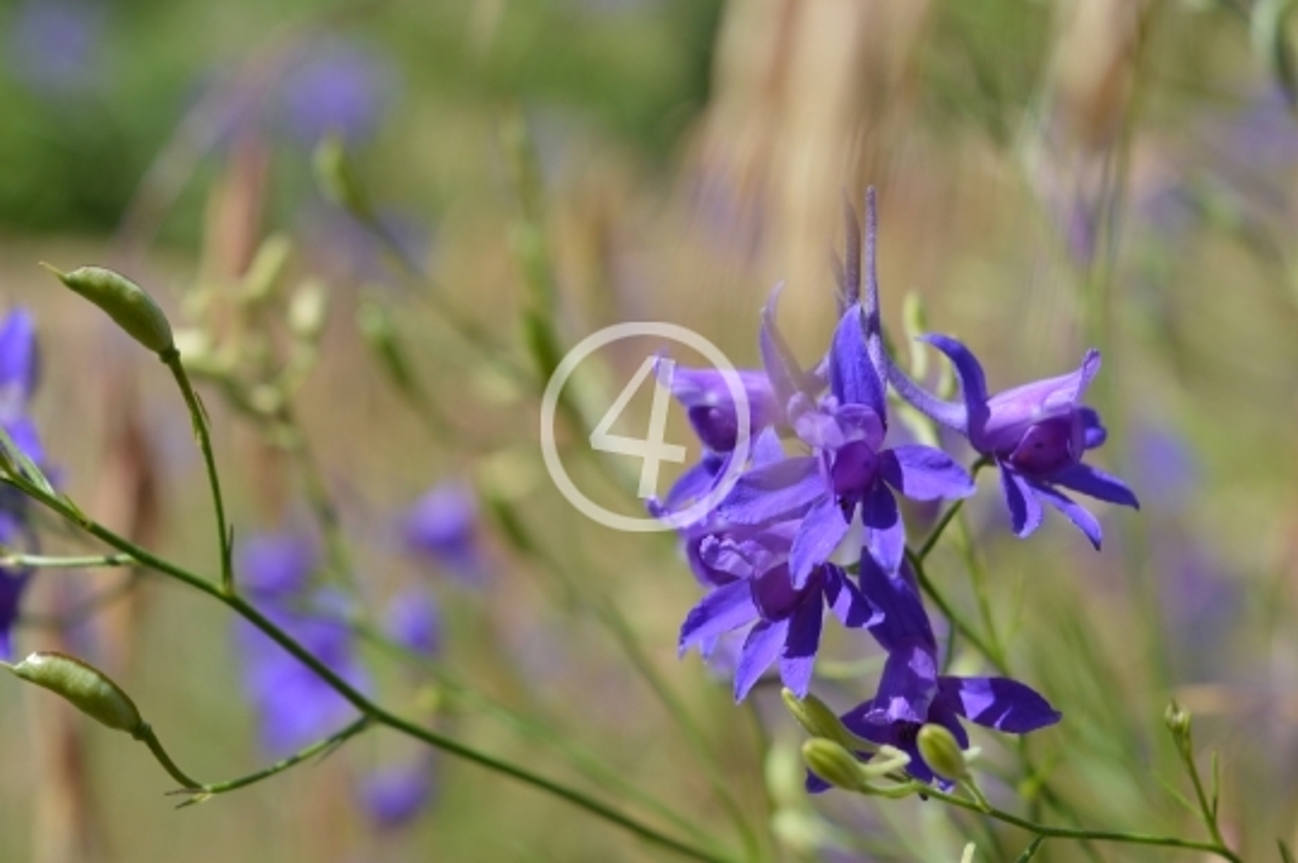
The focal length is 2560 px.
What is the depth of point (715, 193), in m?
0.329
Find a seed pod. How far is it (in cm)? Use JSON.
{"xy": [82, 688], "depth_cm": 24.0}
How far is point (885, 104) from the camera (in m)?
0.300
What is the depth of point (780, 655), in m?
0.233
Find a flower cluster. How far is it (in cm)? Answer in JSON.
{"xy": [859, 496], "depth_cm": 23.4}
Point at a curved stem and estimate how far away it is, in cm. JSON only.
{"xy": [205, 460], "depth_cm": 25.0}
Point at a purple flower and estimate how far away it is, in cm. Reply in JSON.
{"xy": [840, 455], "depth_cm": 23.3}
